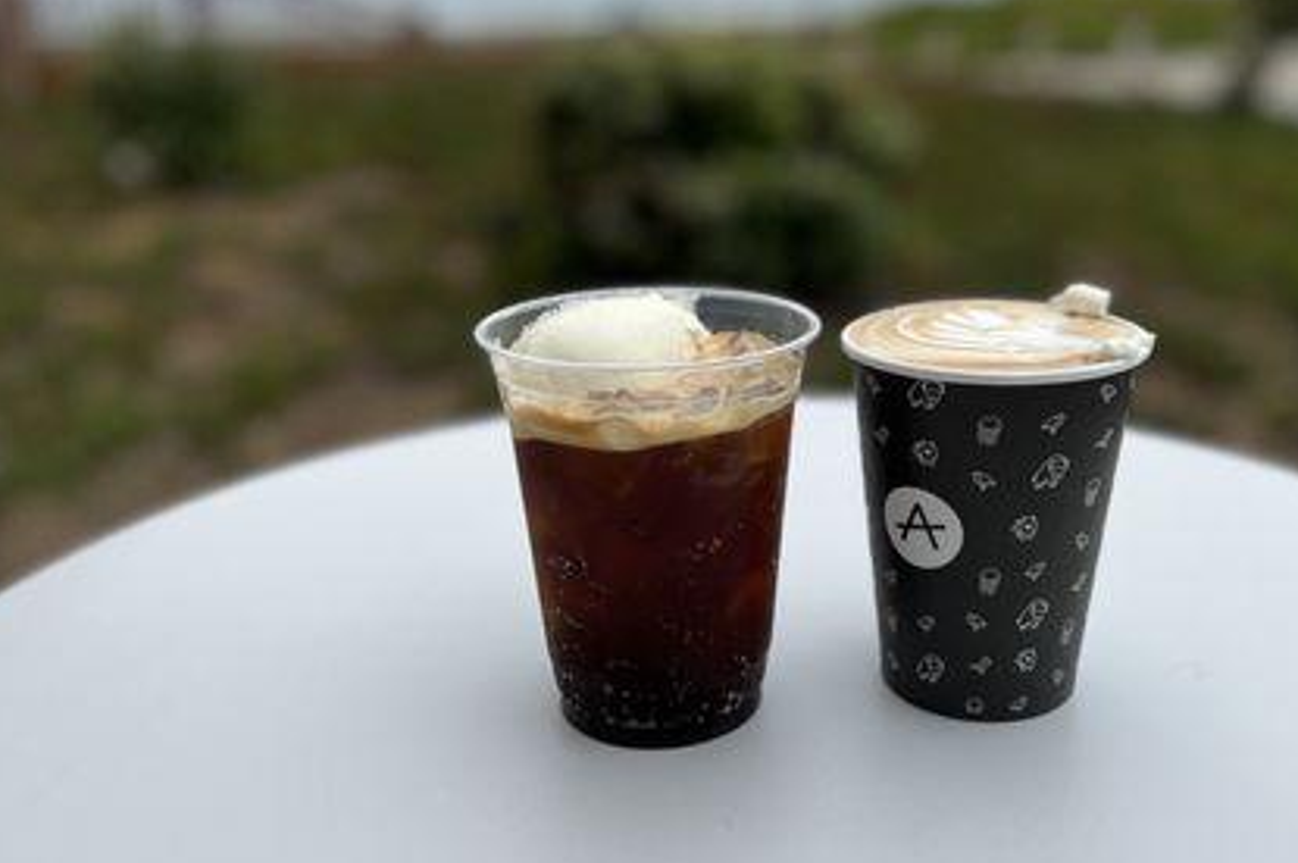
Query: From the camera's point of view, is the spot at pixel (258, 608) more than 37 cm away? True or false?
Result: True.
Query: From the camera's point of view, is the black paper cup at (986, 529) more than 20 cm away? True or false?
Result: True.
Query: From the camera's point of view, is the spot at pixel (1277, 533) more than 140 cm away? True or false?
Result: False.
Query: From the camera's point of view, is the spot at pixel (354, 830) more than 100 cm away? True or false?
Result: False.
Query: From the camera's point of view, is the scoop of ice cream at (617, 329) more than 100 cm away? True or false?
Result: False.
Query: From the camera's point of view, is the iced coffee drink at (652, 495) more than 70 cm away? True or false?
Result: False.
